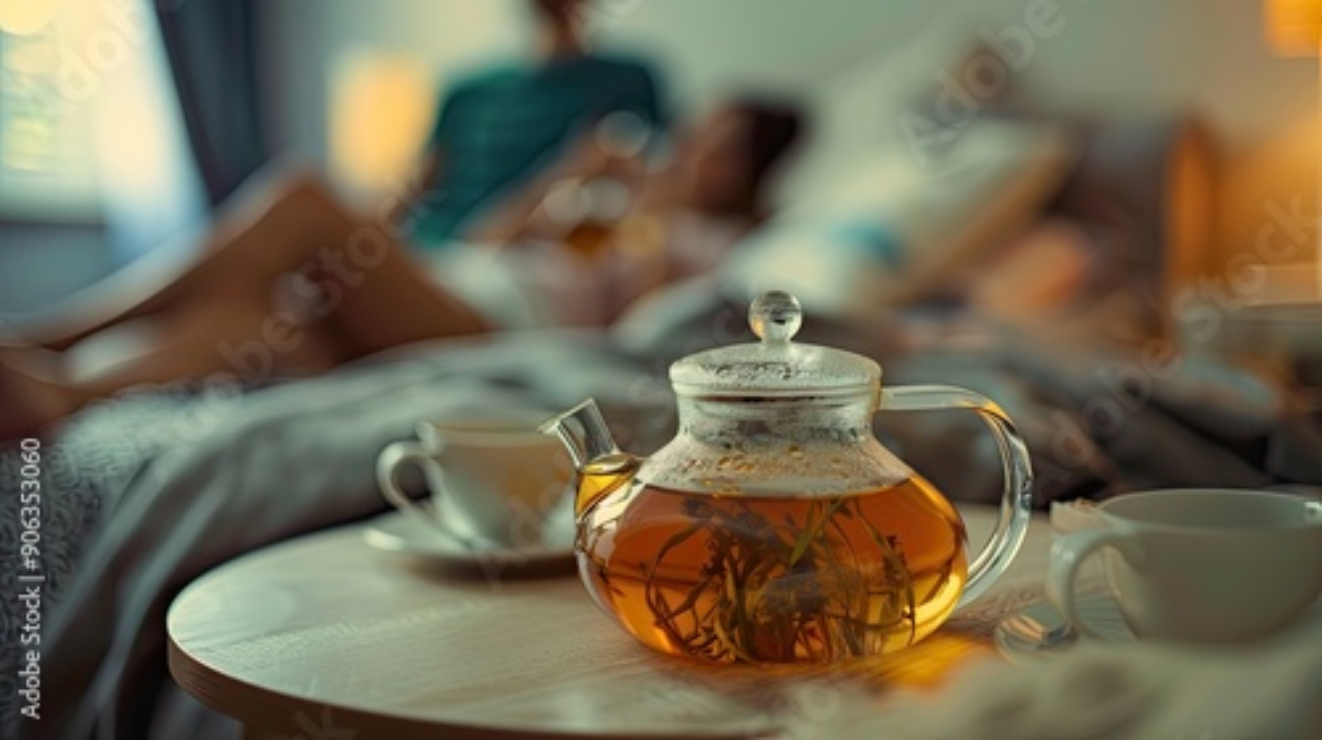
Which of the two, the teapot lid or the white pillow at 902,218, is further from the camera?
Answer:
white pillow
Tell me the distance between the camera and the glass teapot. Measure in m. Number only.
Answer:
1.05
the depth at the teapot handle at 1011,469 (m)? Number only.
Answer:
1.11
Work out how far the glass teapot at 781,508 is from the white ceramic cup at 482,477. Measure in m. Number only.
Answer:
0.32
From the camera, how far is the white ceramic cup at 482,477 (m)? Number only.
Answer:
1.33
